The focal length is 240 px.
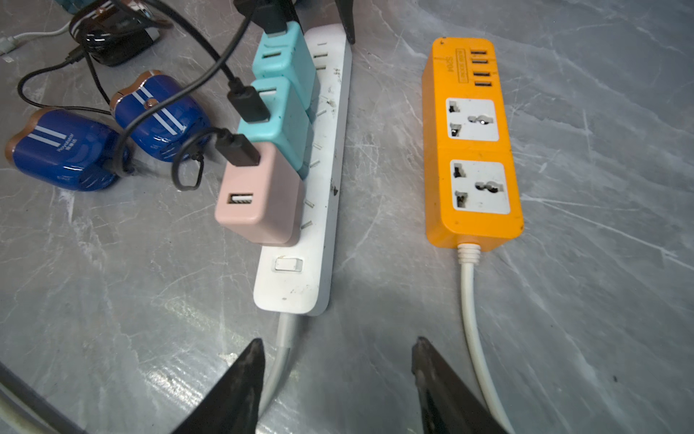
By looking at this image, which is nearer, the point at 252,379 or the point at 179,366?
the point at 252,379

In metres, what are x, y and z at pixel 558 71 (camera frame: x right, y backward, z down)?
(0.202, -0.223, -0.120)

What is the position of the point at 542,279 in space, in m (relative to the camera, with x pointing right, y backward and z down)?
(0.137, -0.163, 0.042)

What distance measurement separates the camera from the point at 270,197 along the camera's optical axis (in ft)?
0.377

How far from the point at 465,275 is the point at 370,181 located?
91 mm

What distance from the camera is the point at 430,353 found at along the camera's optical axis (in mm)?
86

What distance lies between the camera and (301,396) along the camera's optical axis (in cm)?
14.7

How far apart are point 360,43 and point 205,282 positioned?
247 mm

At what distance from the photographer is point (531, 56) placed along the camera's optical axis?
23.0 cm

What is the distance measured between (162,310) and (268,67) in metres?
0.165

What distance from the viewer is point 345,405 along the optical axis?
145mm

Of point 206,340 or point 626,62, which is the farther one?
point 626,62

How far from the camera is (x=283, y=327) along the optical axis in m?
0.138

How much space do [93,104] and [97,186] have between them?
0.101 meters

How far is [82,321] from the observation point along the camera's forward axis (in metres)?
0.167

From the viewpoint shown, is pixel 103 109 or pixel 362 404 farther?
pixel 103 109

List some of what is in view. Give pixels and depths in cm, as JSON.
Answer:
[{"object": "white power strip", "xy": [329, 123], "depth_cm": 18.0}, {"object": "grey marble tabletop", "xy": [150, 281], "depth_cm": 17.5}, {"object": "pink USB adapter", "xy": [259, 196], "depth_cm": 11.2}, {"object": "teal USB adapter", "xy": [286, 56], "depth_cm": 14.4}, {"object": "orange power strip", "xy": [472, 150], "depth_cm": 16.3}]

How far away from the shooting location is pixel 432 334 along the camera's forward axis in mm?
155
